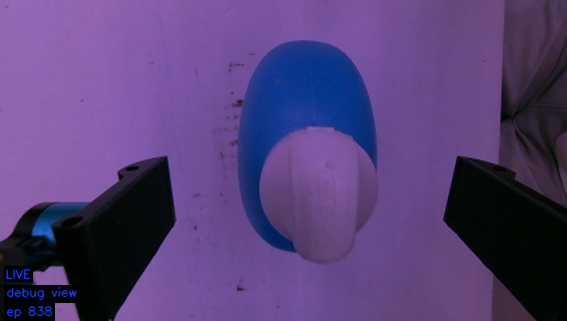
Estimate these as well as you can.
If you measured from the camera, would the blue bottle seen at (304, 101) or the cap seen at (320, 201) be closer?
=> The cap.
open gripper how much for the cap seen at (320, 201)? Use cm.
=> 3.3 cm.
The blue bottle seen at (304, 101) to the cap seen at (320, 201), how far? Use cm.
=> 3.8 cm.
